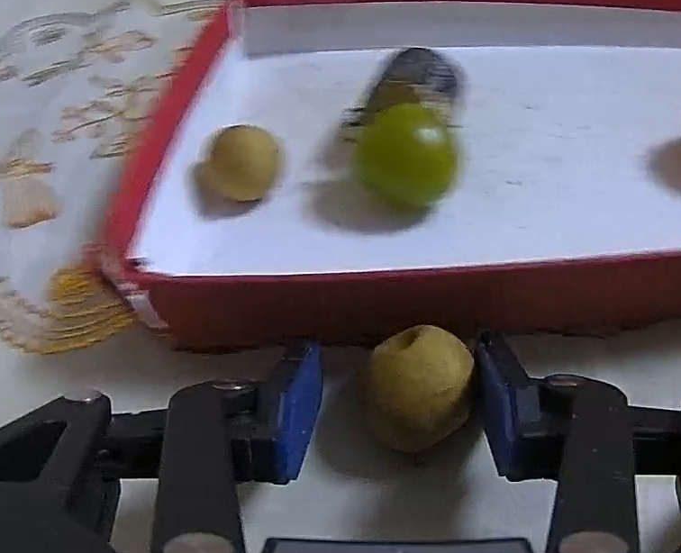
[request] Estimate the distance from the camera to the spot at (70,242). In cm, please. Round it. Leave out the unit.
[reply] 22
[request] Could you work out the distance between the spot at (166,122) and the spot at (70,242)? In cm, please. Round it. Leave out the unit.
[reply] 5
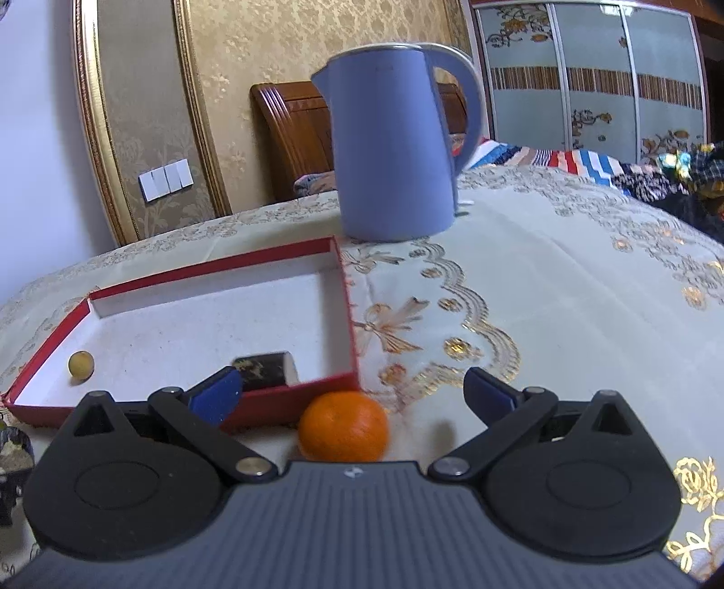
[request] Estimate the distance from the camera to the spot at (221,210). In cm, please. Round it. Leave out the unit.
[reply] 110
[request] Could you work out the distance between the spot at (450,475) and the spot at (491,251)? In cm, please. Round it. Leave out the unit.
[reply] 31
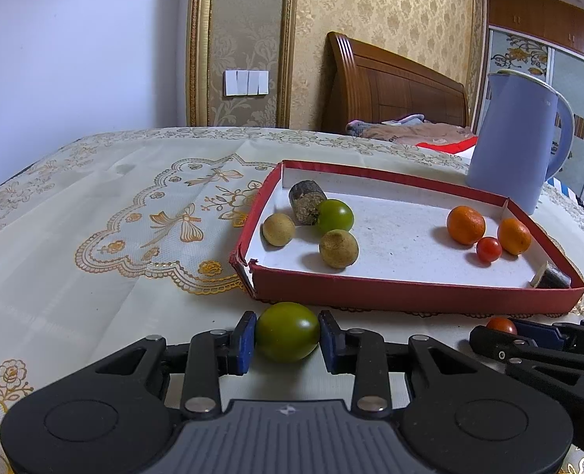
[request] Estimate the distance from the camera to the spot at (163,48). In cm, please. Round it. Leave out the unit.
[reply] 74
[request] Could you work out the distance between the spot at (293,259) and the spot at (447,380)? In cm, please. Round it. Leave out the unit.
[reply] 18
